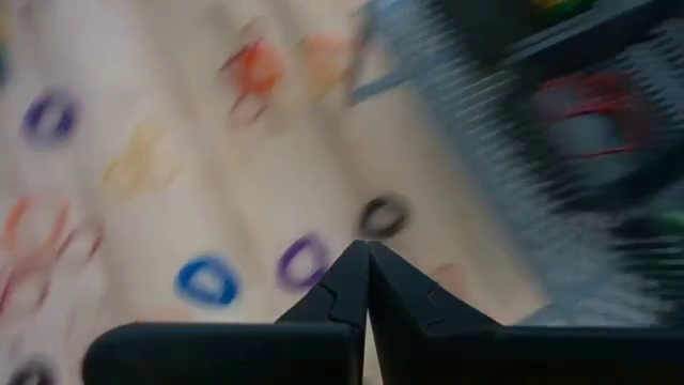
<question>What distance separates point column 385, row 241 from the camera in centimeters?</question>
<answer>approx. 35.9 centimetres</answer>
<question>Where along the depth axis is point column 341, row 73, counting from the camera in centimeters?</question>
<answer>approx. 41.1 centimetres</answer>
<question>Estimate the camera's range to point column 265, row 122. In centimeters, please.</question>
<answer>approx. 38.7 centimetres</answer>
